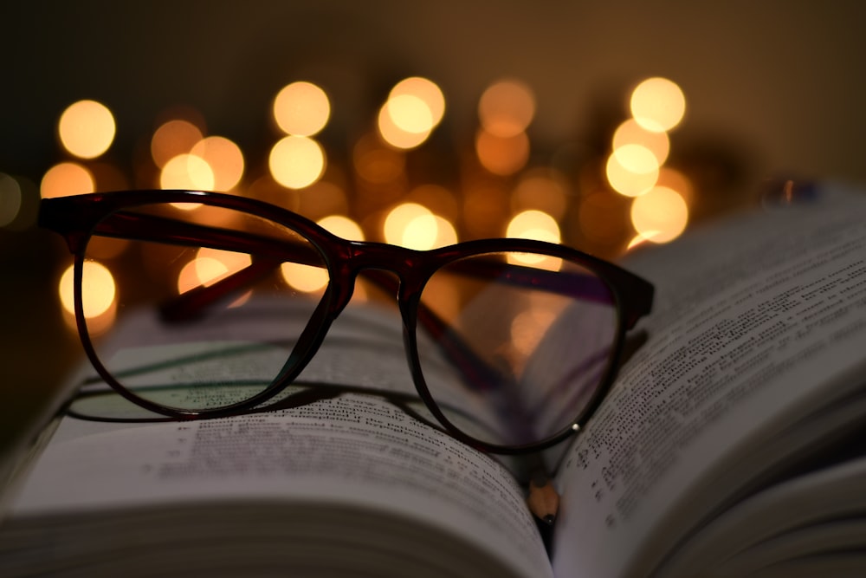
The picture puts point column 861, row 435 at a depth of 0.173 m.
The distance from the camera to the eyeglasses at pixel column 295, row 286 exceeds that to point column 96, row 486 by 0.057 m.
From the lens, the glasses frame at pixel column 338, row 289 is about 0.208 m away.
The glasses nose bridge at pixel column 388, row 264 and point column 29, row 382 differ in depth, and the closer of them is the glasses nose bridge at pixel column 388, row 264.
